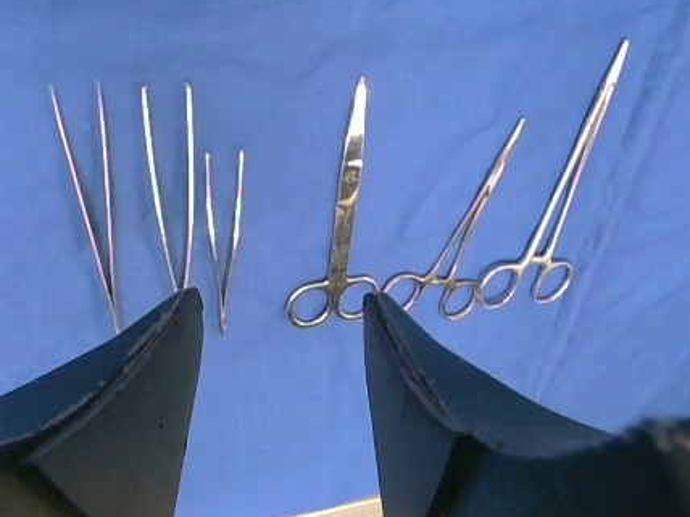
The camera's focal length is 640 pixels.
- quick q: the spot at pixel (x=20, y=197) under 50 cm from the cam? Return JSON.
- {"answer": true}
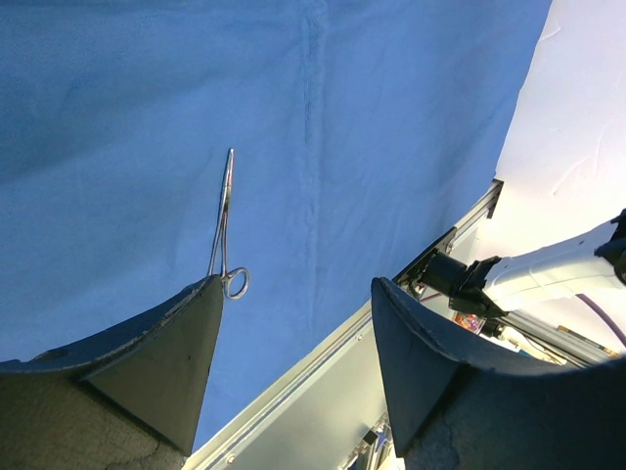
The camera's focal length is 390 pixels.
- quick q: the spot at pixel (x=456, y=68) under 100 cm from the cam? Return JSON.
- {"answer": true}
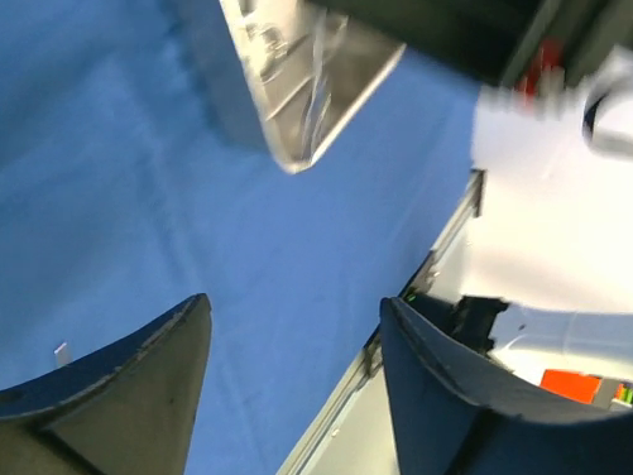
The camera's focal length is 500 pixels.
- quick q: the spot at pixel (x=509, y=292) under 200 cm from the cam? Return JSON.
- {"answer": true}
